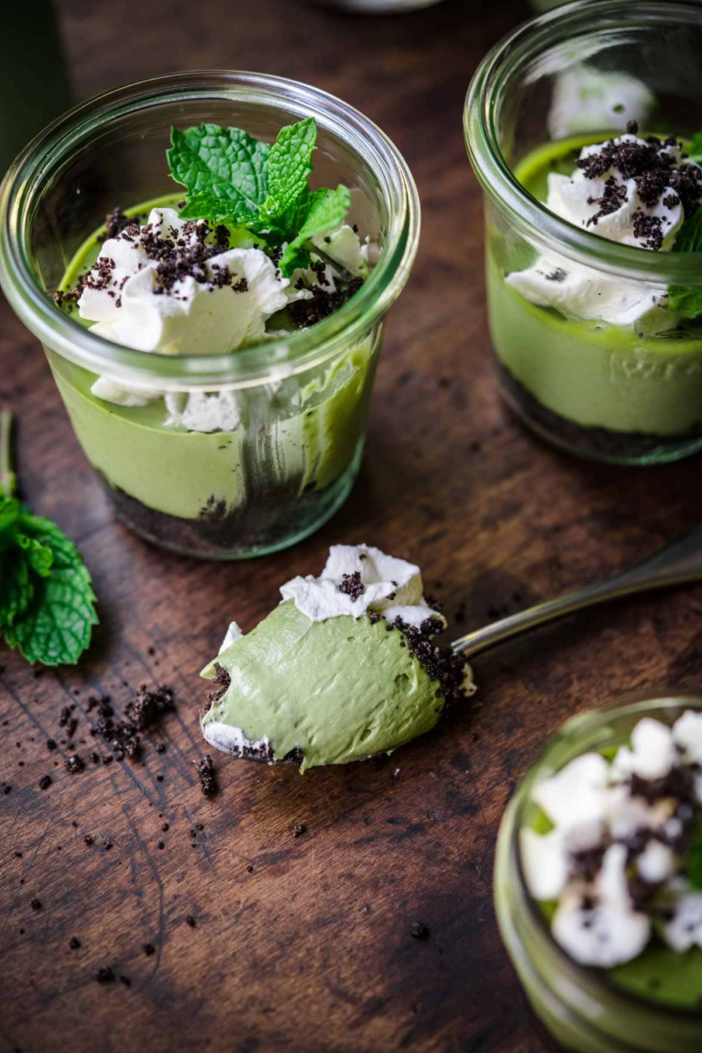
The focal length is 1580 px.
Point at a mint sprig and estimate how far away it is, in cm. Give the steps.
Position in the image: (257, 186)
Opposite edges: (171, 140), (339, 224)
Size in pixels = √((339 - 171)² + (224 - 140)²) = 188 px
Real size ≈ 3.6 cm
Depth = focal length · real size / size in pixels = 1580 · 3.6 / 188 = 30.3 cm
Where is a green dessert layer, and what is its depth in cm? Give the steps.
Position in the image: (233, 459)
Opposite edges: (68, 412), (359, 437)
Size in pixels = √((359 - 68)² + (437 - 412)²) = 292 px
Real size ≈ 5.6 cm
Depth = focal length · real size / size in pixels = 1580 · 5.6 / 292 = 30.3 cm
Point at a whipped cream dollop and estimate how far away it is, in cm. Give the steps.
Position in the image: (198, 300)
Opposite edges: (93, 331), (368, 250)
Size in pixels = √((368 - 93)² + (331 - 250)²) = 287 px
Real size ≈ 5.3 cm
Depth = focal length · real size / size in pixels = 1580 · 5.3 / 287 = 29.2 cm
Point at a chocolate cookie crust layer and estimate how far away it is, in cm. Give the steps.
Position in the image: (230, 523)
Opposite edges: (122, 521), (335, 509)
Size in pixels = √((335 - 122)² + (521 - 509)²) = 213 px
Real size ≈ 4.4 cm
Depth = focal length · real size / size in pixels = 1580 · 4.4 / 213 = 32.6 cm
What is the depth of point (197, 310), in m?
0.290
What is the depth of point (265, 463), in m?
0.307
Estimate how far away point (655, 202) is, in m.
0.313
